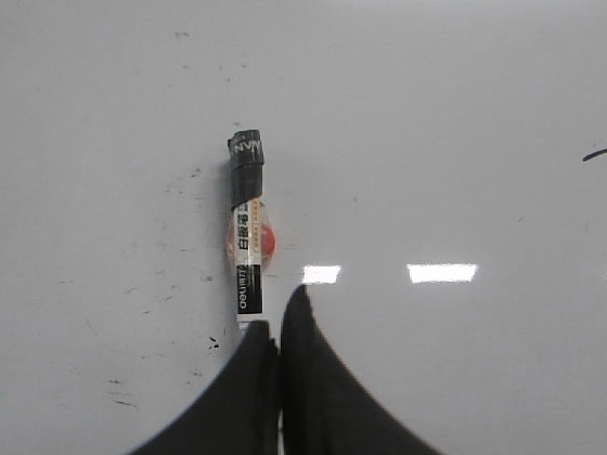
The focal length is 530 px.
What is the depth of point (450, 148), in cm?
34.6
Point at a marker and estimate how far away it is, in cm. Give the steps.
Location: (252, 237)
Endpoints: (229, 229), (271, 229)
Span in the image = 271 - 229 = 42 px
Actual span ≈ 2.5 cm
Depth = focal length * actual span / span in the image = 530 * 2.5 / 42 = 31.5 cm
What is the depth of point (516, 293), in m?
0.333
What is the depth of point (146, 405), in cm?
31.8
